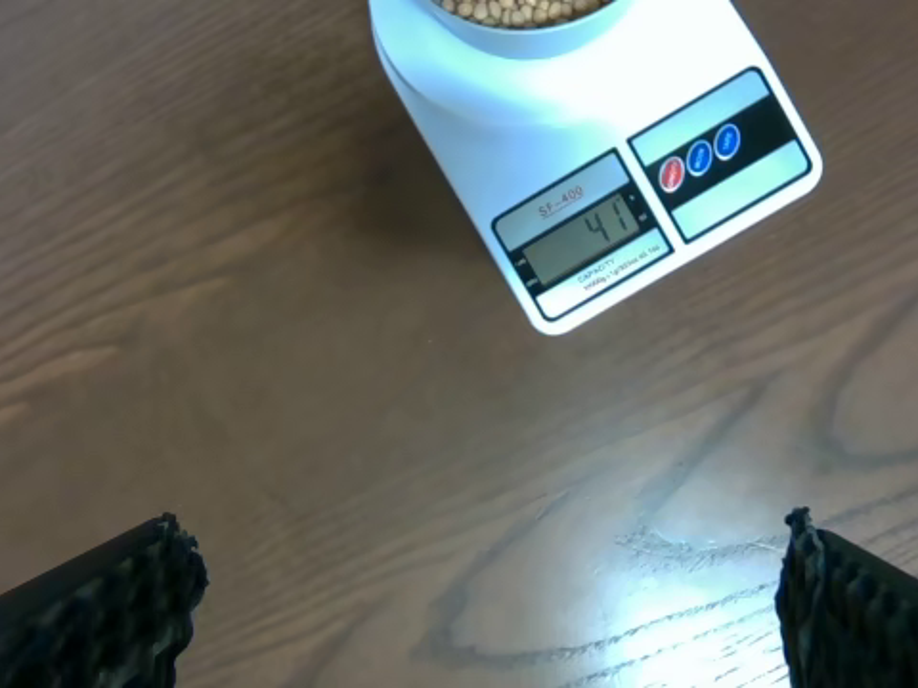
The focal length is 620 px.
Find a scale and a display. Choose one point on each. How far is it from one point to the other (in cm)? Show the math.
Scale: pixel (611, 125), depth: about 28.1 cm
Display: pixel (601, 228), depth: about 28.5 cm
Offset in the image plane: about 4.7 cm
Depth offset = 28.5 - 28.1 = 0.4 cm
Total distance = sqrt(offset in the image plane^2 + depth offset^2) = sqrt(4.7^2 + 0.4^2) = 4.7 cm
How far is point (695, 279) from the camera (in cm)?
29.7
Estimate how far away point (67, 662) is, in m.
0.07
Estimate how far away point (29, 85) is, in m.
0.34
